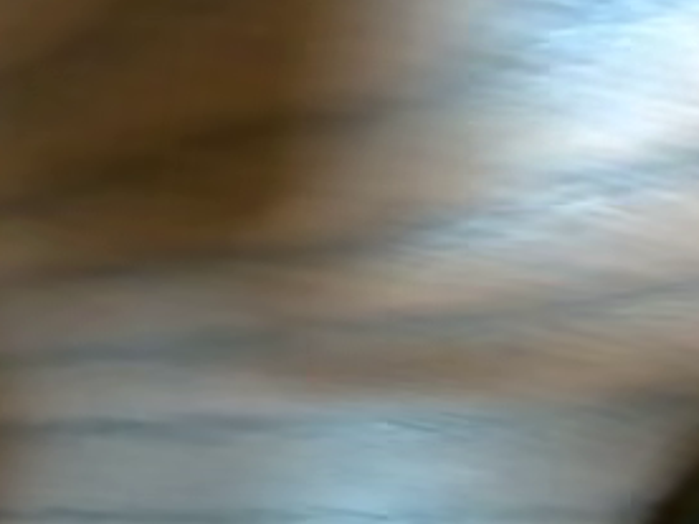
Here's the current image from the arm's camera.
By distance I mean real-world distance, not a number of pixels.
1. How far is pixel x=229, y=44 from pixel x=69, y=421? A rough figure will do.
About 4 cm
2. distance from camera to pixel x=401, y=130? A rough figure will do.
About 8 cm
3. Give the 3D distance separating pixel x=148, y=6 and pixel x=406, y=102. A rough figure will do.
About 2 cm
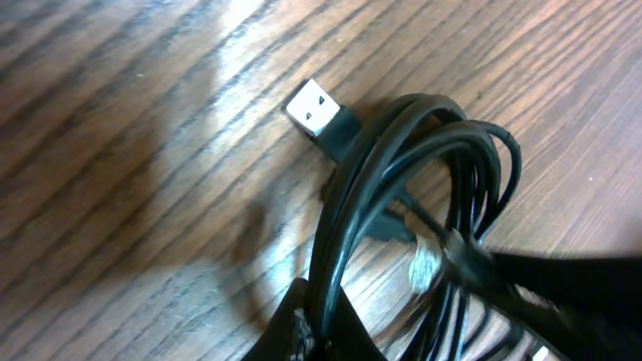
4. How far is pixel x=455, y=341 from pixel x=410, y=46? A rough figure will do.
About 14 cm
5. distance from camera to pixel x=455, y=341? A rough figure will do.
About 17 cm
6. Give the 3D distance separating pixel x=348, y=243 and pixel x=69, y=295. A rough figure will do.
About 7 cm
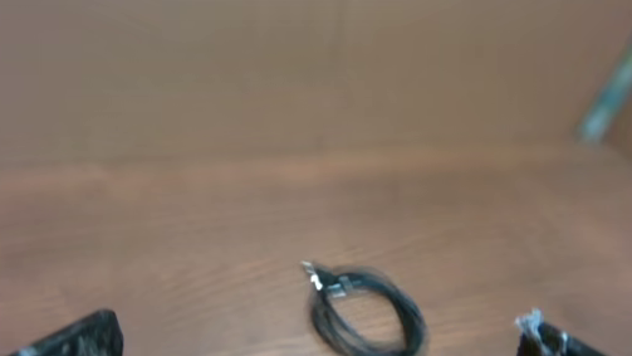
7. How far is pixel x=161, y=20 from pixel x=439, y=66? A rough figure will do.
About 48 cm
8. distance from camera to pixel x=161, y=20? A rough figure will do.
About 55 cm
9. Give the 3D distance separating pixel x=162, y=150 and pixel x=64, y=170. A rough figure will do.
About 14 cm
